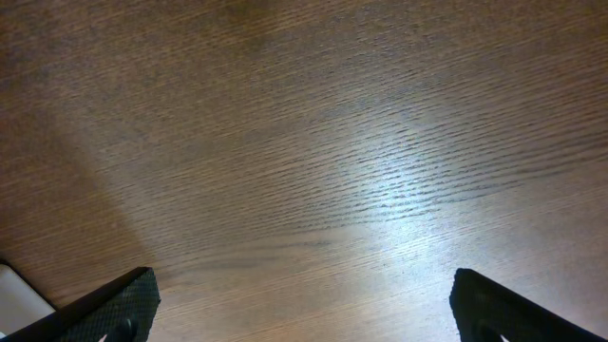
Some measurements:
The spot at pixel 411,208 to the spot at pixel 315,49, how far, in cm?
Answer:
11.9 cm
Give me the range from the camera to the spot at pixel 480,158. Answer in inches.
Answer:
7.4 in
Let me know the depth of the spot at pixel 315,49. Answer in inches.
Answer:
5.7 in
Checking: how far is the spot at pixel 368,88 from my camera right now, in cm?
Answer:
15.7 cm
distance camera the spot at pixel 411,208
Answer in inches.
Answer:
7.9 in
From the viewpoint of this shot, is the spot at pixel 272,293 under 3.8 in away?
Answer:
nope
